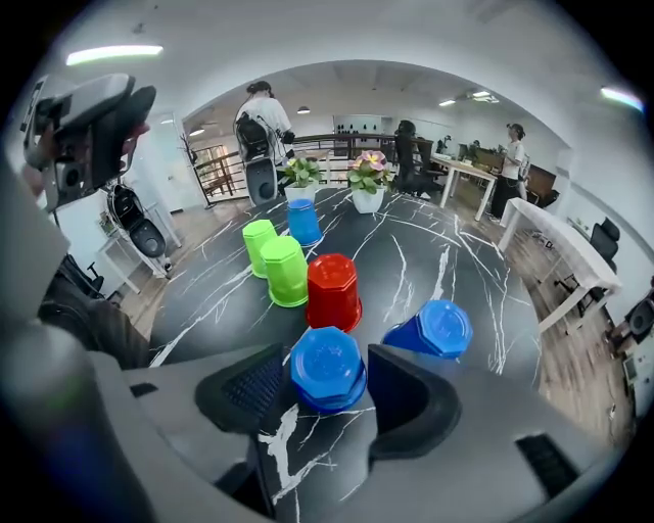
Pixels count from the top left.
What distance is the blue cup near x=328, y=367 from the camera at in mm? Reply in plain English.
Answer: Estimated at 97mm.
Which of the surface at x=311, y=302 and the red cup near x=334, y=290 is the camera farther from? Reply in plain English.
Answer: Probably the surface at x=311, y=302.
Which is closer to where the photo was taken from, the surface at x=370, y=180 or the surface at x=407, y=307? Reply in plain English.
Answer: The surface at x=407, y=307 is closest.
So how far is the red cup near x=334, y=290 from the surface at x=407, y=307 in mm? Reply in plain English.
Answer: I'd say 124mm.
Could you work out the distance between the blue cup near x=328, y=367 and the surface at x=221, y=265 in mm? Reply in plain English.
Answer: It comes to 299mm.
